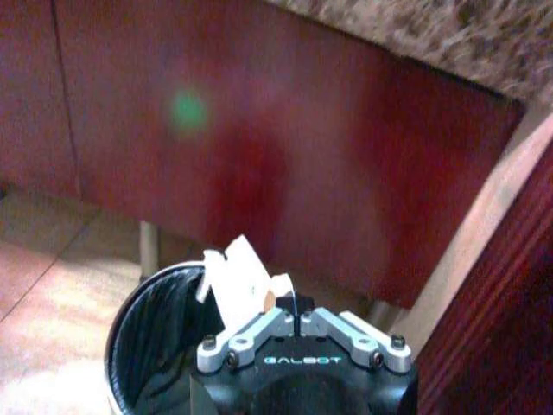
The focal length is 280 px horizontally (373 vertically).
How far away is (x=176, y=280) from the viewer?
507 mm
